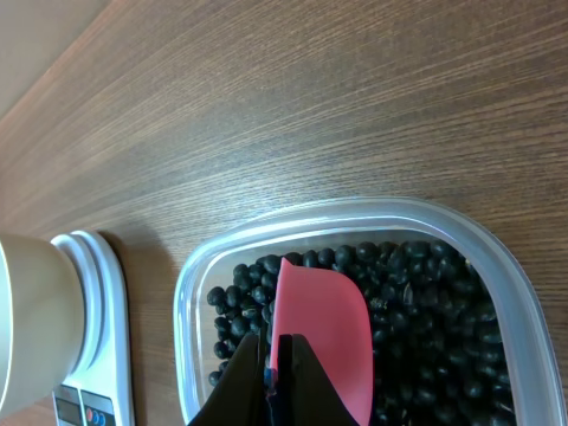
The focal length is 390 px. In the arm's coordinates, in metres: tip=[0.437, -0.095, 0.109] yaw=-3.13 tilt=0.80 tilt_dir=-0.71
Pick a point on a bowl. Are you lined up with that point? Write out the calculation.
Bowl: pixel (318, 225)
Where the gripper would land if lowered vertically: (412, 301)
Gap right in the picture ≈ -0.019 m
Gap up in the picture ≈ 0.033 m
Picture right, in the arm's axes = (cos(yaw), sin(yaw)) = (cos(-3.13), sin(-3.13)) = (-1.000, -0.012)
Picture up, in the arm's axes = (-sin(yaw), cos(yaw)) = (0.012, -1.000)
Move = gap right × picture right + gap up × picture up = -0.019 × (-1.000, -0.012) + 0.033 × (0.012, -1.000) = (0.019, -0.033) m
New position = tip + move = (0.437, -0.095) + (0.019, -0.033) = (0.456, -0.128) m
Distance to move = √(0.019² + (-0.033)²) = 0.038 m
Lined up (within 0.02 m)? 0.038 ≥ 0.02, so no
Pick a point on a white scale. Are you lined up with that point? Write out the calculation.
White scale: pixel (92, 395)
Where the gripper would land if lowered vertically: (412, 301)
Gap right in the picture ≈ -0.311 m
Gap up in the picture ≈ -0.123 m
Picture right, in the arm's axes = (cos(yaw), sin(yaw)) = (cos(-3.13), sin(-3.13)) = (-1.000, -0.012)
Picture up, in the arm's axes = (-sin(yaw), cos(yaw)) = (0.012, -1.000)
Move = gap right × picture right + gap up × picture up = -0.311 × (-1.000, -0.012) + (-0.123) × (0.012, -1.000) = (0.310, 0.127) m
New position = tip + move = (0.437, -0.095) + (0.310, 0.127) = (0.747, 0.032) m
Distance to move = √(0.310² + 0.127²) = 0.335 m
Lined up (within 0.02 m)? 0.335 ≥ 0.02, so no
